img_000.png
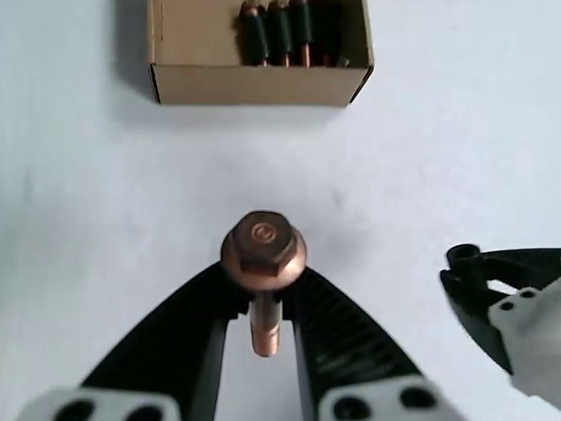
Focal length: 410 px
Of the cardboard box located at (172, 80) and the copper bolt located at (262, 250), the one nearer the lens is the copper bolt.
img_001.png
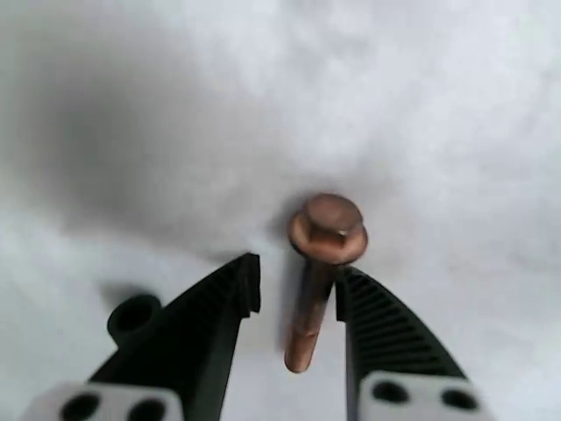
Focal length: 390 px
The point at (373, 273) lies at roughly 137 mm from the camera.
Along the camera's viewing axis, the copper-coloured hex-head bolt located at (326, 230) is 117 mm out.
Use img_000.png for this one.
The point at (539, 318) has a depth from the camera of 160 mm.
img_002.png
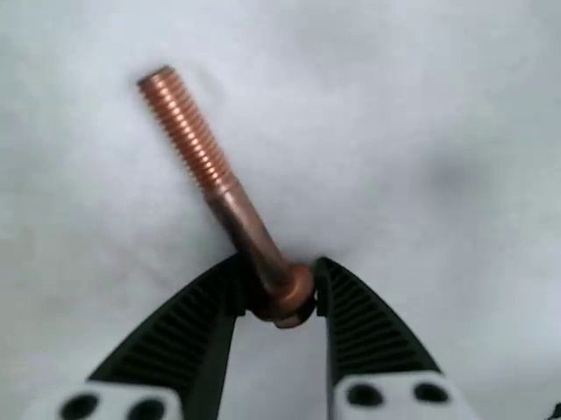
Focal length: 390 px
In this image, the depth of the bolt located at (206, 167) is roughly 111 mm.
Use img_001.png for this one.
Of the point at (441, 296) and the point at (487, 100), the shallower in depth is the point at (487, 100).
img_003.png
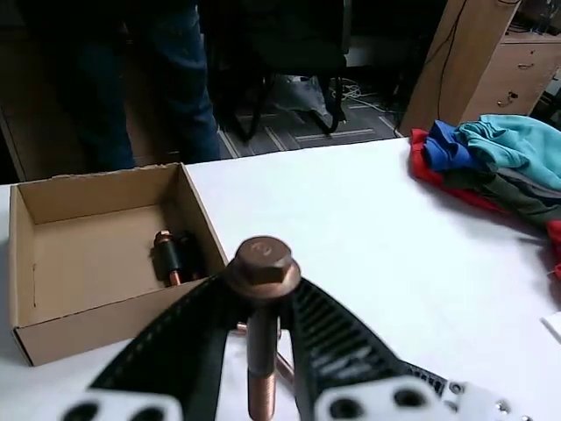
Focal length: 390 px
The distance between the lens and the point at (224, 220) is 440 mm.
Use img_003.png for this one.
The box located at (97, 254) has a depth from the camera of 376 mm.
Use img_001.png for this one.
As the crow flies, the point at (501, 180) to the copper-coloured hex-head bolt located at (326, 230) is 52 mm.
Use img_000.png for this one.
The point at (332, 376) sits 85 mm from the camera.
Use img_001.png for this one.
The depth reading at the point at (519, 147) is 107 mm.
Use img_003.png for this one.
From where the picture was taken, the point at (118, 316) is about 298 mm away.
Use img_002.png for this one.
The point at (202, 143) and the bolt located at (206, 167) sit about 7 mm from each other.
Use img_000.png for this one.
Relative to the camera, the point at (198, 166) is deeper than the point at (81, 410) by 228 mm.
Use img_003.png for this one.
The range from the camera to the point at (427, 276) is 421 mm.
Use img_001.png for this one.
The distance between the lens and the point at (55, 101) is 108 mm.
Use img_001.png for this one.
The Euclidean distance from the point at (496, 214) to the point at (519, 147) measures 22 mm.
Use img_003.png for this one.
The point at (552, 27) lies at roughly 2047 mm from the camera.
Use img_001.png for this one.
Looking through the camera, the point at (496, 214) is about 120 mm away.
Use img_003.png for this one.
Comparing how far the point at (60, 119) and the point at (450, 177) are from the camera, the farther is the point at (60, 119).
